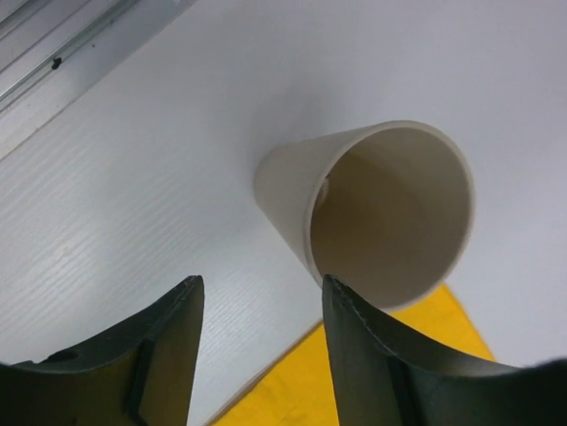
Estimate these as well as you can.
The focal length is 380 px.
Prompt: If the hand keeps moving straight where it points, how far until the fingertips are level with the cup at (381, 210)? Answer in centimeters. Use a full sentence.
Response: The axial distance from the jaws to the cup at (381, 210) is 7.8 centimeters.

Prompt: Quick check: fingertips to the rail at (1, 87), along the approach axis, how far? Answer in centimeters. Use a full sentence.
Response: The forward distance from the fingertips along the gripper's pointing direction to the rail at (1, 87) is 13.3 centimeters.

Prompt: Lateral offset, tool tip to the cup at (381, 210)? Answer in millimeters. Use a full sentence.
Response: The TCP must translate sideways to align with the cup at (381, 210), by 71 millimeters to the right.

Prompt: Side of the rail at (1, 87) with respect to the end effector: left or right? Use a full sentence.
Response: To center on the rail at (1, 87), the arm must translate left.

